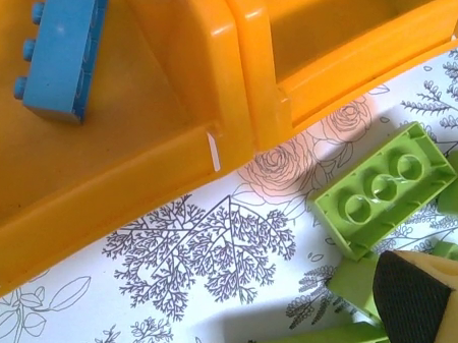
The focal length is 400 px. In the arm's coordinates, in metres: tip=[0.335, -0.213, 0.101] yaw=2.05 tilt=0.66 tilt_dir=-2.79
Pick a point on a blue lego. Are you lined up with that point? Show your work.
Blue lego: pixel (61, 39)
Spot straight below the gripper: (160, 242)
Offset right in the picture ≈ -0.040 m
Offset up in the picture ≈ 0.079 m
Picture right, in the arm's axes = (cos(yaw), sin(yaw)) = (cos(2.05), sin(2.05)) = (-0.461, 0.887)
Picture up, in the arm's axes = (-sin(yaw), cos(yaw)) = (-0.887, -0.461)
Move = offset right · picture right + offset up · picture up = -0.040 · (-0.461, 0.887) + 0.079 · (-0.887, -0.461) = (-0.052, -0.072) m
Goal = tip + move = (0.335, -0.213) + (-0.052, -0.072) = (0.283, -0.285) m
Distance to move = √((-0.052)² + (-0.072)²) = 0.089 m
Lined up (within 0.02 m)? 0.089 ≥ 0.02, so no
